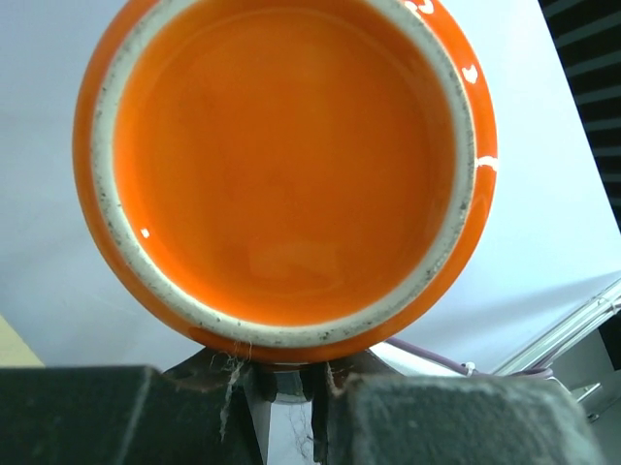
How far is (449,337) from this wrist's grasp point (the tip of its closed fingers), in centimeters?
60.5

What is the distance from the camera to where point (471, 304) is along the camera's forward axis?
2.218ft

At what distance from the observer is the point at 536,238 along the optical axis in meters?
0.686

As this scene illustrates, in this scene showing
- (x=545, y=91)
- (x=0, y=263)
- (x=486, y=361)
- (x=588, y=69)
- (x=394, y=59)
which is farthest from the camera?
(x=588, y=69)

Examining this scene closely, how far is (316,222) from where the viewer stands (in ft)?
0.263

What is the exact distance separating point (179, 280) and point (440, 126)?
0.198 ft

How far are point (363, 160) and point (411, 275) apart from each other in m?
0.026

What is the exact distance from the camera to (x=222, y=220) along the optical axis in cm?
8.0

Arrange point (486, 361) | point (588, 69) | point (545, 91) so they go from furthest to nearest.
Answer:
point (588, 69)
point (486, 361)
point (545, 91)

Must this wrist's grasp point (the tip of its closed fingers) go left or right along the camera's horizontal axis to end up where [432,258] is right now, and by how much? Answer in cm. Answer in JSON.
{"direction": "right", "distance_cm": 3.1}

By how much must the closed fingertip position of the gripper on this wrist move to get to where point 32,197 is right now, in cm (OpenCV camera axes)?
(-37.3, -7.7, 35.4)

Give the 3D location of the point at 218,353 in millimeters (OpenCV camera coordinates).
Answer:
(-22, 27, 85)

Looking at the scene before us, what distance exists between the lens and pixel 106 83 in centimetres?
6.8

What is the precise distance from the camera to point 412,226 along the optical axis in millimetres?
79

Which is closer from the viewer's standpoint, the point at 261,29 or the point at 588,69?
the point at 261,29

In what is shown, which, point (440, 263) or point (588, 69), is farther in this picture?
point (588, 69)

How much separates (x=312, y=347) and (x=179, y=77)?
0.061 meters

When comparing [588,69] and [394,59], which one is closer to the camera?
[394,59]

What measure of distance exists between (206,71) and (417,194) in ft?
0.163

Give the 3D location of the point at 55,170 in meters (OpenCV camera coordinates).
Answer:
(-0.353, -0.088, 0.507)

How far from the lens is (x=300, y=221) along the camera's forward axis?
0.263 feet

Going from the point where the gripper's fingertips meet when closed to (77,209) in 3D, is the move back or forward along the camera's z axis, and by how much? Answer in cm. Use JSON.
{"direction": "forward", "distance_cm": 37.0}

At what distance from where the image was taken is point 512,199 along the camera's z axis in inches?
26.08

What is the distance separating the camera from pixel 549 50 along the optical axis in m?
0.633

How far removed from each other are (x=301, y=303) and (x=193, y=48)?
0.056 metres

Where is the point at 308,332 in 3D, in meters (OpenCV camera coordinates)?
(-0.001, 0.020, 0.076)

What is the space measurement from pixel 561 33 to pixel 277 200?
1.583 m
